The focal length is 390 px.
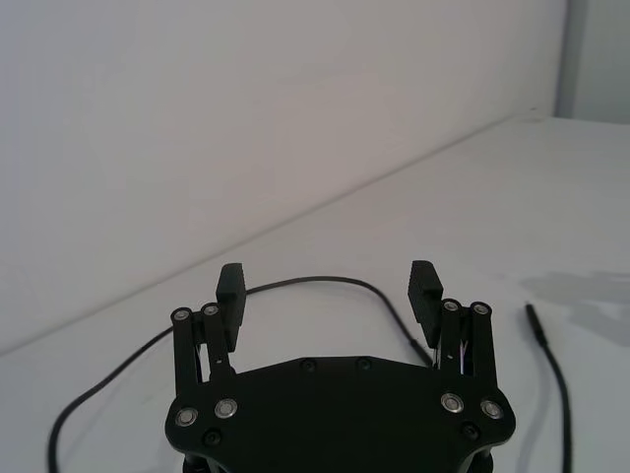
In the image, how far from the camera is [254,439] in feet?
0.31

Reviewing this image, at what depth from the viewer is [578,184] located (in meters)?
0.45

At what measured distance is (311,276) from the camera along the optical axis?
0.43 m

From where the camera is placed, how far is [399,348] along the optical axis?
31.6 centimetres

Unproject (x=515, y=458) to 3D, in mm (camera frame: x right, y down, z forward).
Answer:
(116, 127, 221)

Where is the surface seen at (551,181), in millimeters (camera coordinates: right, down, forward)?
(294, -70, 474)

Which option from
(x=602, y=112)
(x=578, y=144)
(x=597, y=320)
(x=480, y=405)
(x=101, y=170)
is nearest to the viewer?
(x=480, y=405)

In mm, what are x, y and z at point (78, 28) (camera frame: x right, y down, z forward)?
(-220, -196, 358)

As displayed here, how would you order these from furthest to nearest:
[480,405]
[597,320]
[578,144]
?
[578,144] → [597,320] → [480,405]

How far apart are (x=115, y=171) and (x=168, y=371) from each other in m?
0.22

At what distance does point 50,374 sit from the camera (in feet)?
1.25

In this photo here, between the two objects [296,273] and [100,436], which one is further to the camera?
[296,273]

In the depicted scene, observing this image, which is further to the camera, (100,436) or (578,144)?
(578,144)

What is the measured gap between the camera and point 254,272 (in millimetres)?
467

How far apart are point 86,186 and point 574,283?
0.48 meters

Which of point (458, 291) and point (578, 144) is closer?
point (458, 291)

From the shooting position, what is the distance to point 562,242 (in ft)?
1.21

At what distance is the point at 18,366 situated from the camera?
0.40 metres

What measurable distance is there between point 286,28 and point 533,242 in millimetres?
374

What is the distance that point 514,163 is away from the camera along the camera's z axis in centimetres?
54.8

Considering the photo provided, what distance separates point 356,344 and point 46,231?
1.107ft

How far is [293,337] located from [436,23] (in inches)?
21.17

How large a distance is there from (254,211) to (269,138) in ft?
0.33
